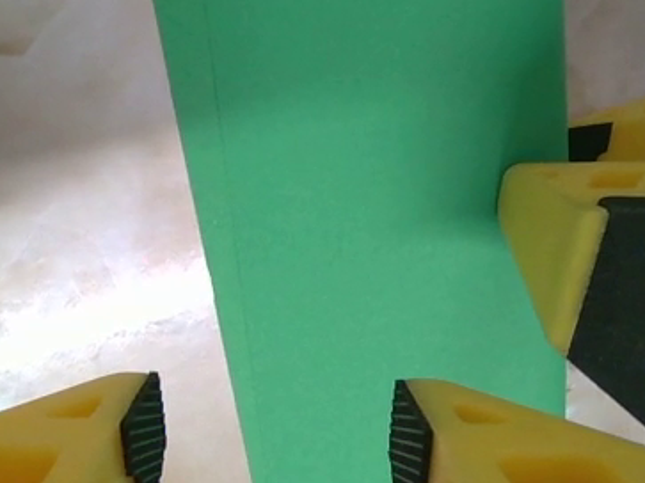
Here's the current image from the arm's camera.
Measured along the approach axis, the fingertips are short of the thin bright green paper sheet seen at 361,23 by 76 mm.
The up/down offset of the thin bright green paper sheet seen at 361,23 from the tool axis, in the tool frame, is 32 mm up.
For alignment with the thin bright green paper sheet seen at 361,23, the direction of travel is right.
